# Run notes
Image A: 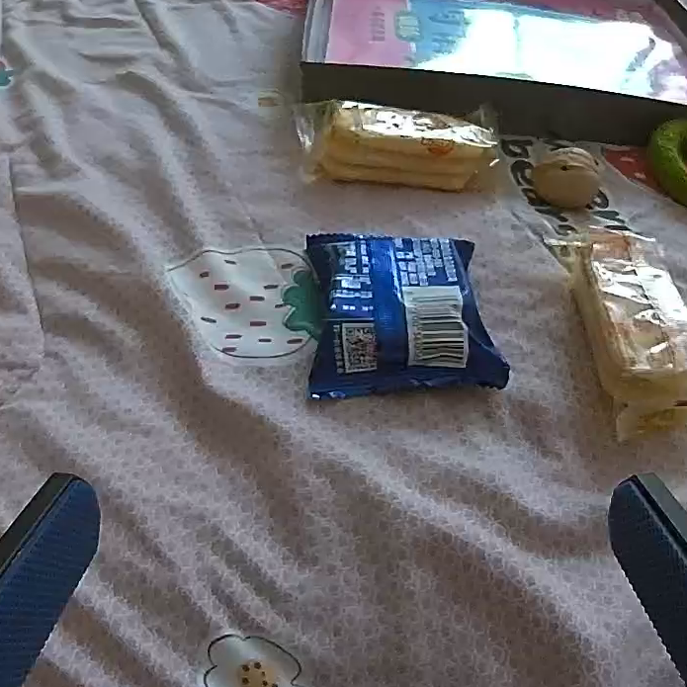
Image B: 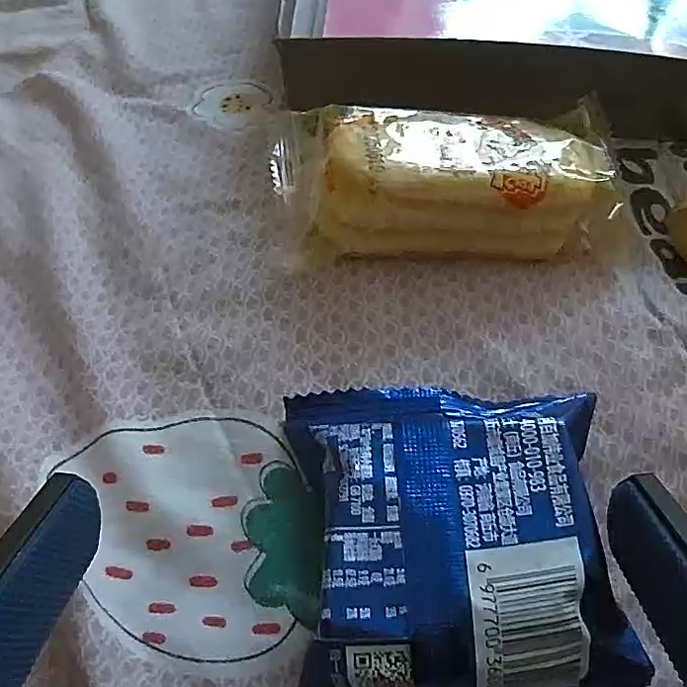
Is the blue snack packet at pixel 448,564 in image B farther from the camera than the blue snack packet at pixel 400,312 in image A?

No

